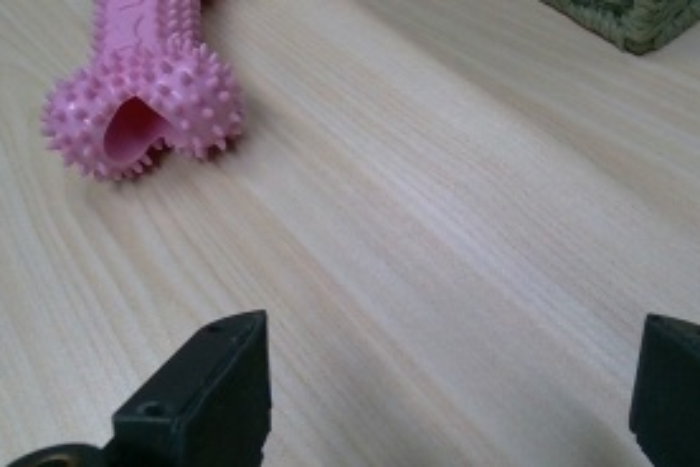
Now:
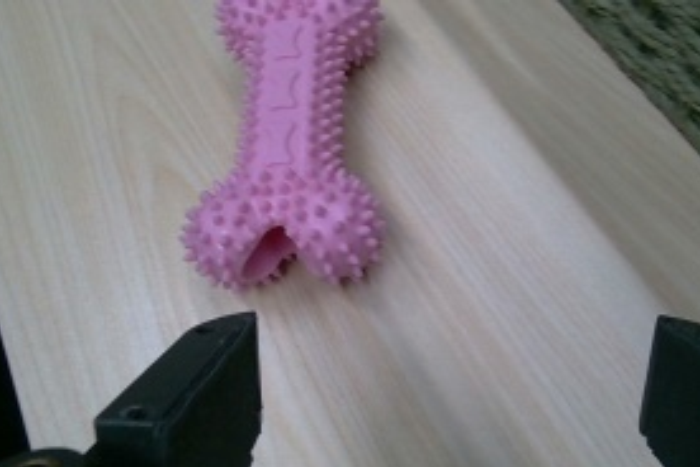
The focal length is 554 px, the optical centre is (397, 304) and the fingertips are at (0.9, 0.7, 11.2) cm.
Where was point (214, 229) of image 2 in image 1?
[66, 105]
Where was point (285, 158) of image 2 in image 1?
[134, 40]
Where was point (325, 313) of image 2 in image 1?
[199, 188]
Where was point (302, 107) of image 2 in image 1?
[148, 1]
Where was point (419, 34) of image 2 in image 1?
out of view
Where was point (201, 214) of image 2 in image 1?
[56, 97]
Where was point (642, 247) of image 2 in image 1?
[491, 74]
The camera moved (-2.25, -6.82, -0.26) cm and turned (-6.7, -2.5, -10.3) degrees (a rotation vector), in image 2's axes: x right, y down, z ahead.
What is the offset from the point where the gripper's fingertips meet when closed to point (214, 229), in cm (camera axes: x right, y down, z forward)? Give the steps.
Same point in image 1: (66, 105)
Lens distortion: small
Corrected for the turn = (66, 105) rotated by (6.7, 2.5, 10.3) degrees = (128, -23)
Parallax in y = -23 − 229 = -252 px
Pixels from centre = -23 − 304 = -327 px
Depth = (focal length × move down − pixels from centre × move ahead) ÷ parallax = (554 × (-6.82) − (-327) × (-0.26)) ÷ (-252) = (-3778.28 − 85.02) ÷ (-252) = -3863.3 ÷ (-252) = 15.3 cm
Right of the camera = (x − centre x) × depth ÷ focal length = (214 − 397) × 15.3 ÷ 554 = -5.1 cm
Down from the camera = (y − centre y) × depth ÷ focal length = (229 − 304) × 15.3 ÷ 554 = -2.1 cm
Offset = (right, down, depth) − fingertips = (-5.1, -2.1, 15.3) − (0.9, 0.7, 11.2) = (-6.0, -2.8, 4.1) cm
Is that point where the fingertips would close? no
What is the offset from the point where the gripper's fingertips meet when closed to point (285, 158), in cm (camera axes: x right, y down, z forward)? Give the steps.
Same point in image 1: (134, 40)
Lens distortion: small
Corrected for the turn = (134, 40) rotated by (6.7, 2.5, 10.3) degrees = (205, -83)
Parallax in y = -83 − 158 = -241 px
Pixels from centre = -83 − 304 = -387 px
Depth = (focal length × move down − pixels from centre × move ahead) ÷ parallax = (554 × (-6.82) − (-387) × (-0.26)) ÷ (-241) = (-3778.28 − 100.62) ÷ (-241) = -3878.9 ÷ (-241) = 16.1 cm
Right of the camera = (x − centre x) × depth ÷ focal length = (285 − 397) × 16.1 ÷ 554 = -3.3 cm
Down from the camera = (y − centre y) × depth ÷ focal length = (158 − 304) × 16.1 ÷ 554 = -4.2 cm
Offset = (right, down, depth) − fingertips = (-3.3, -4.2, 16.1) − (0.9, 0.7, 11.2) = (-4.2, -4.9, 4.9) cm
Is that point where the fingertips would close? no
